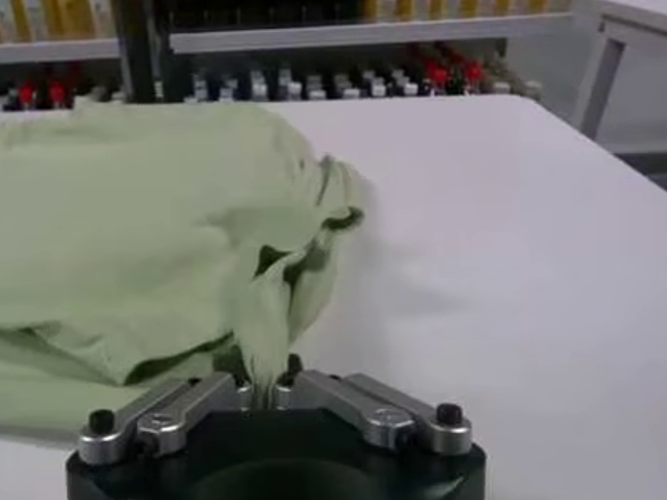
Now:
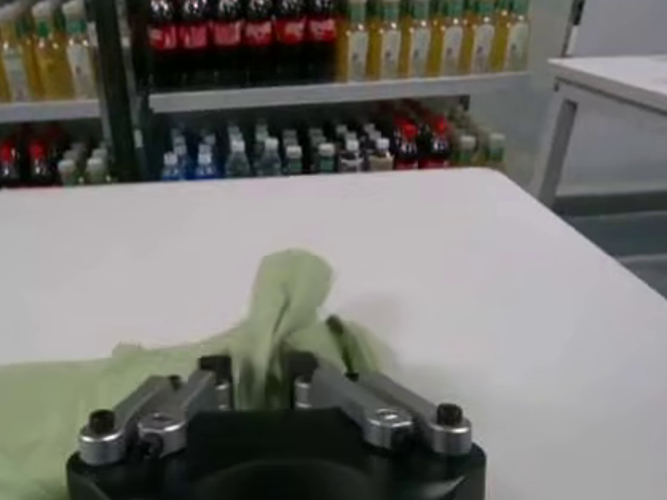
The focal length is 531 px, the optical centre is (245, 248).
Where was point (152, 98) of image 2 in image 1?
[172, 38]
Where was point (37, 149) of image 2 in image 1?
[57, 91]
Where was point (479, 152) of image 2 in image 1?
hidden
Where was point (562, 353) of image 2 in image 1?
[579, 269]
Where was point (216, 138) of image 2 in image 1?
[238, 83]
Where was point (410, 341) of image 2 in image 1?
[416, 253]
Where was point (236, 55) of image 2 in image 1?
out of view
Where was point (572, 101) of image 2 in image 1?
[618, 41]
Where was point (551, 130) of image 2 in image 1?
[592, 73]
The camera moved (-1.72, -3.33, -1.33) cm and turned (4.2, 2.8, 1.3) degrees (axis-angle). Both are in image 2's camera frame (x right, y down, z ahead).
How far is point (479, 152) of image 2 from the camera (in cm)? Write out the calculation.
Same point in image 1: hidden, so can't triangulate
Depth ≈ 134.0 cm
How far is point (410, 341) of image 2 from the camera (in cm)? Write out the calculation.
Same point in image 1: (416, 253)
Lens distortion: small
With the camera's turn undone = (416, 253) rotated by (-4.2, -2.8, -1.3) degrees = (389, 288)
Disparity in y = 288 - 341 = -53 px
Pixels from centre = 288 - 248 = 40 px
Depth = (focal length * move down - pixels from centre * move ahead) / disparity = (531 * (-3.33) - 40 * (-1.33)) / (-53) = (-1768.23 - (-53.2)) / (-53) = -1715.03 / (-53) = 32.4 cm
